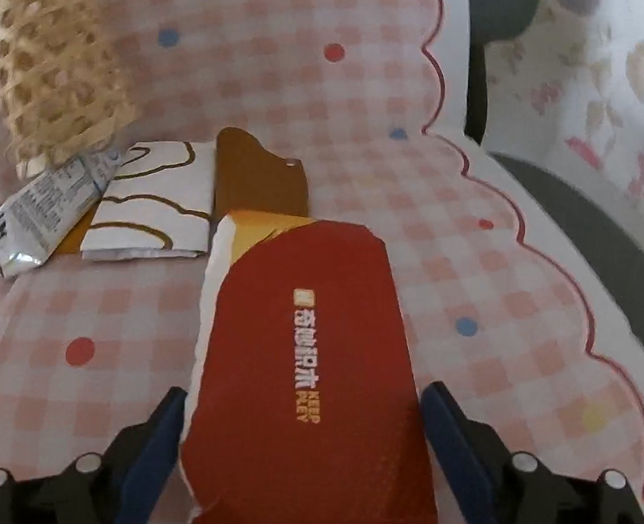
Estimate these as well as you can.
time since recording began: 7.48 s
Input: Roughly how far is the spot at [178, 57] from the spot at [168, 351] in the actual scene?
Output: Around 200 mm.
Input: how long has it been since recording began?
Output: 7.48 s
Input: Find the distance between the spot at [443, 347] and the camera.
Output: Looks like 127 mm.
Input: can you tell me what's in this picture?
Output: a gripper's two jaws are on either side of a red packet with printed writing, on a pink checked cloth with a folded white cloth-like item, a brown piece, a silvery packet and a woven item nearby.
Input: Pick the farther one: the spot at [112, 81] or the flat red paper packet at [312, 403].
Output: That's the spot at [112, 81].
Input: Can you measure the flat red paper packet at [312, 403] to the spot at [443, 347]?
Output: It's about 57 mm.
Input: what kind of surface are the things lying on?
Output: a pink and white checked cloth with dots
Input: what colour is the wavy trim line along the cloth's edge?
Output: red
